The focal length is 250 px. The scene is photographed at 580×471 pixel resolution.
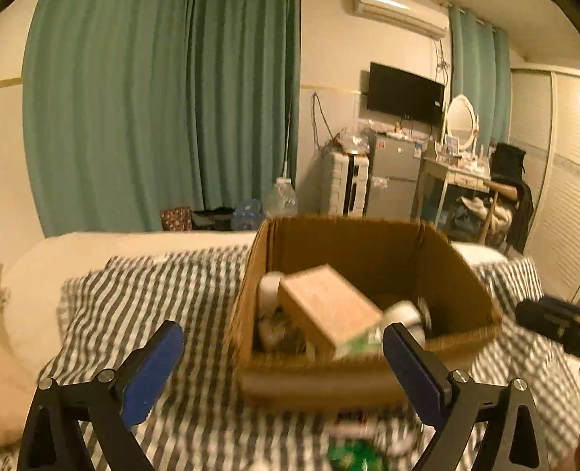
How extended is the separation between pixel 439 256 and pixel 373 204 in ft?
5.013

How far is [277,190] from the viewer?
165.2cm

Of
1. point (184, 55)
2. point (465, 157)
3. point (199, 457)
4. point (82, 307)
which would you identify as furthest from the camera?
point (465, 157)

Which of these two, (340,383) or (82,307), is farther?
(82,307)

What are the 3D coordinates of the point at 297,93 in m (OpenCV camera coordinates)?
(0.068, -1.148, 1.775)

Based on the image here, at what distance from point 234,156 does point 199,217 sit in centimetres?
61.5

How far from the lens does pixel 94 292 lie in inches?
12.02

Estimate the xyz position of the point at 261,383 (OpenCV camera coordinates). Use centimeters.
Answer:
(-2.3, 12.1, 17.7)

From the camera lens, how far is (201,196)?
2142mm

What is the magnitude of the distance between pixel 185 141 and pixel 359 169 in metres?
1.410

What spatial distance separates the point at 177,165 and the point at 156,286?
172.9 cm

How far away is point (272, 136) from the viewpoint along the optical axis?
6.521ft

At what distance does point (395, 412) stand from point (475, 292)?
17.7cm

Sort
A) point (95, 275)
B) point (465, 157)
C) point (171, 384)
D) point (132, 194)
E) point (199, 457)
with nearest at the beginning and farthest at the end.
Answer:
point (199, 457), point (171, 384), point (95, 275), point (132, 194), point (465, 157)

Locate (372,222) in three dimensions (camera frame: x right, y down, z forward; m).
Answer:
(0.124, -0.020, 0.362)

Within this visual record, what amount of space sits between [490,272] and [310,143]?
1803 millimetres

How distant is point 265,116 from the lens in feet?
6.214

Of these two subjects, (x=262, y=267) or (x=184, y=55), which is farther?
(x=184, y=55)

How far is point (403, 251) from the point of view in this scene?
1.244 feet

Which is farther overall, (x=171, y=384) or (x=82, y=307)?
(x=82, y=307)

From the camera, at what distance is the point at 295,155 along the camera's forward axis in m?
2.013

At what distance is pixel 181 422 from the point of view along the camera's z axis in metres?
0.207

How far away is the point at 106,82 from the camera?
744mm
